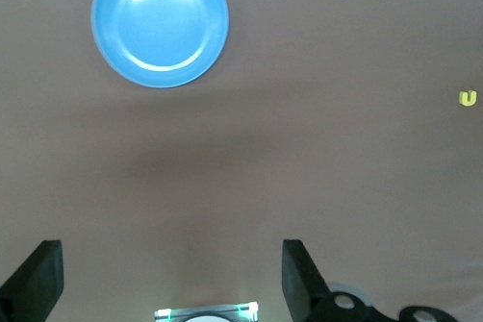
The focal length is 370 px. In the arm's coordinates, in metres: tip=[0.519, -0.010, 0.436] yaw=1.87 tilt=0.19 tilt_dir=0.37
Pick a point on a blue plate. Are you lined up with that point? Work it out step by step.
Blue plate: at (159, 7)
Going straight down, the gripper lands at: (186, 72)
Offset right in the picture ≈ -0.038 m
Offset up in the picture ≈ 0.097 m
Picture right, in the arm's axes = (cos(yaw), sin(yaw)) = (cos(1.87), sin(1.87)) = (-0.295, 0.956)
Picture up, in the arm's axes = (-sin(yaw), cos(yaw)) = (-0.956, -0.295)
Move = offset right × picture right + offset up × picture up = -0.038 × (-0.295, 0.956) + 0.097 × (-0.956, -0.295) = (-0.082, -0.065) m
New position = tip + move = (0.519, -0.010) + (-0.082, -0.065) = (0.437, -0.075) m
Length of the move = √((-0.082)² + (-0.065)²) = 0.105 m
Lined up (within 0.02 m)? 0.105 ≥ 0.02, so no
